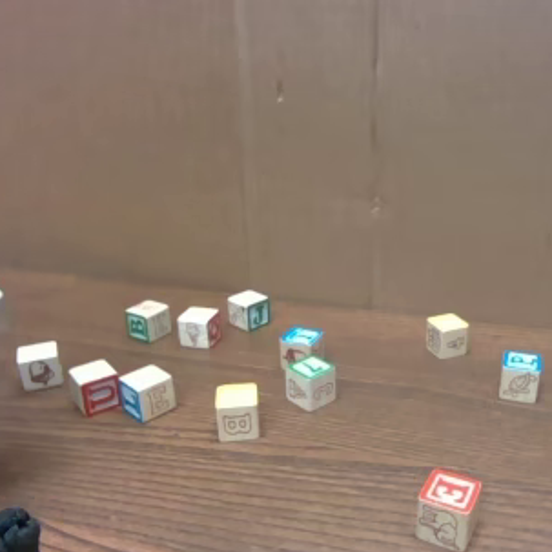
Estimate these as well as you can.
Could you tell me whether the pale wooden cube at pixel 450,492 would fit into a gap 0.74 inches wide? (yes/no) No
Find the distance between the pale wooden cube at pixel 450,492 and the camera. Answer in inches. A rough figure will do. Approximately 13 inches
